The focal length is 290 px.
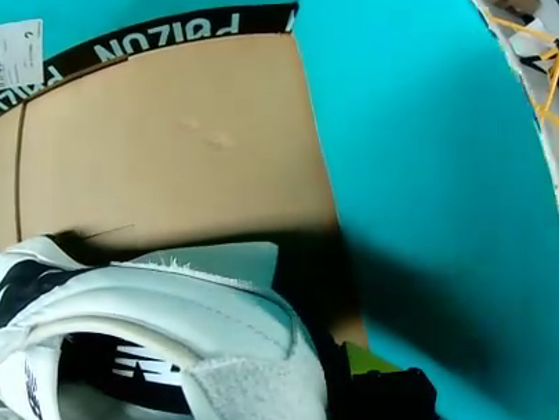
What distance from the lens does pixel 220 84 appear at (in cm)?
19.9

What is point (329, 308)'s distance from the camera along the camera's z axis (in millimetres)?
184

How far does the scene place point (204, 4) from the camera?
16.2 centimetres

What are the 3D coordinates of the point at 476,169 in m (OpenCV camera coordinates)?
(0.058, -0.014, 0.072)

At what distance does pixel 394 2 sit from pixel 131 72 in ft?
0.64

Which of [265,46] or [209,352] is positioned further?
[265,46]

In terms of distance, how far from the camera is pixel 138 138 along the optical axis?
18.6 cm

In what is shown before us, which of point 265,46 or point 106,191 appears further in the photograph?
point 265,46

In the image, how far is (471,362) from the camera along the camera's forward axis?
8.1 centimetres

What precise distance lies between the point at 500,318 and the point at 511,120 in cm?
6.1

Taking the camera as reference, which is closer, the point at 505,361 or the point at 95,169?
the point at 505,361

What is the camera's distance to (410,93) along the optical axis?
0.313ft

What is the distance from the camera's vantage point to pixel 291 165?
0.20m

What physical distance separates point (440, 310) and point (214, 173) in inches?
6.10

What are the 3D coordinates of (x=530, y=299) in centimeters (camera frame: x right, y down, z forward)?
(6.9, 2.4, 5.5)

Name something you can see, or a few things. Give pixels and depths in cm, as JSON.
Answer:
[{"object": "shoe", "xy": [137, 311], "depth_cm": 7.0}, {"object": "box", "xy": [413, 145], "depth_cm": 10.2}]

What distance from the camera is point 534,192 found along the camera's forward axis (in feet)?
0.17

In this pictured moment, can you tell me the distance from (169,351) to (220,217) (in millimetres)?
127
